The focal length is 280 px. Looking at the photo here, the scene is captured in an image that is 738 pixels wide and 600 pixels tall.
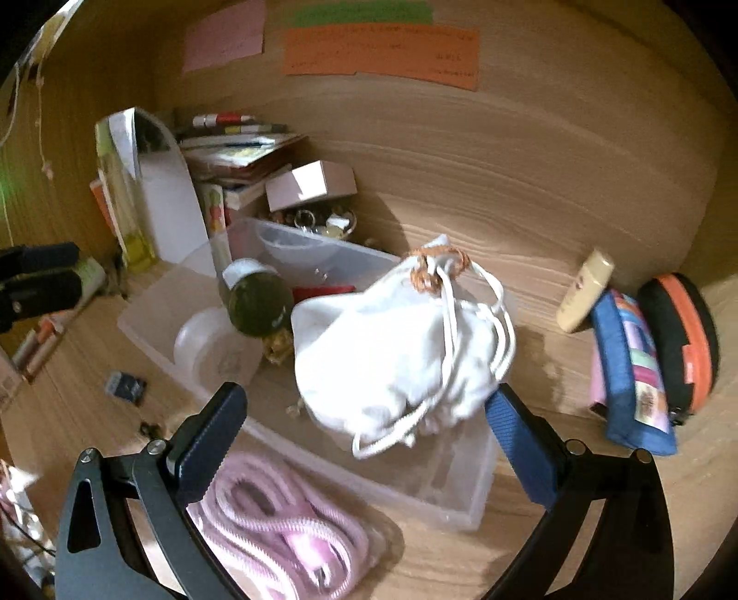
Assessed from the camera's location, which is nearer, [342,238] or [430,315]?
[430,315]

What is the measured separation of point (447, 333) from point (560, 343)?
25.3 cm

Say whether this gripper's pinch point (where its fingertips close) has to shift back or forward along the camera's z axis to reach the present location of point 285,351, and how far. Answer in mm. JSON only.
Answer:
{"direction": "forward", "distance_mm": 83}

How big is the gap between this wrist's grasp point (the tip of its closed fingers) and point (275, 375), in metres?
0.12

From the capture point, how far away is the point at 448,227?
0.990 feet

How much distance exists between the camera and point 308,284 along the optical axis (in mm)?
283

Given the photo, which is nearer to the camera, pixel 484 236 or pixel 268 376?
pixel 268 376

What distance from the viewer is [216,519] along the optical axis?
4.46 inches

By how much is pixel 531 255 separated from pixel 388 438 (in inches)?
11.13

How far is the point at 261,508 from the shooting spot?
0.14 meters

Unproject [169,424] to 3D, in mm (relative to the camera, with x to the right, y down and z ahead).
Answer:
(-158, 95, 175)

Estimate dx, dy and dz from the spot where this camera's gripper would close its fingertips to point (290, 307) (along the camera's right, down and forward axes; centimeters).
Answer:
(-4.6, -3.6, 4.0)

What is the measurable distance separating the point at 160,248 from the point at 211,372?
0.26 meters

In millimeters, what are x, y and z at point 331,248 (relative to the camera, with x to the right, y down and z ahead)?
(-28, -49, 235)

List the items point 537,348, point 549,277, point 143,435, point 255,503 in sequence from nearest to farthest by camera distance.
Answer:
point 255,503 → point 143,435 → point 537,348 → point 549,277

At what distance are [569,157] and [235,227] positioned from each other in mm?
337

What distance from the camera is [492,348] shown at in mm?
99

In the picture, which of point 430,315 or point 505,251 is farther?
point 505,251

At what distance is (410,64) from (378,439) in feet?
0.98

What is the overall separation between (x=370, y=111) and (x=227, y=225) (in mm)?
190

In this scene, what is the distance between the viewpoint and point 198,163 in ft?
0.72

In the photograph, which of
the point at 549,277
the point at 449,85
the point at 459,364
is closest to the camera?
the point at 459,364

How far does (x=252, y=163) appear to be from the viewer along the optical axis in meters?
0.22

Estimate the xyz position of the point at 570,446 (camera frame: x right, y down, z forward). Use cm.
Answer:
(6.2, 4.2, 6.1)

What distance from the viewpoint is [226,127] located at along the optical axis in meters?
0.25

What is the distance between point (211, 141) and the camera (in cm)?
24.1

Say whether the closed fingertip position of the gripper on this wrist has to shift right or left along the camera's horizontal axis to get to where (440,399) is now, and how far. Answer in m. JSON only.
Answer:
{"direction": "right", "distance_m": 0.026}
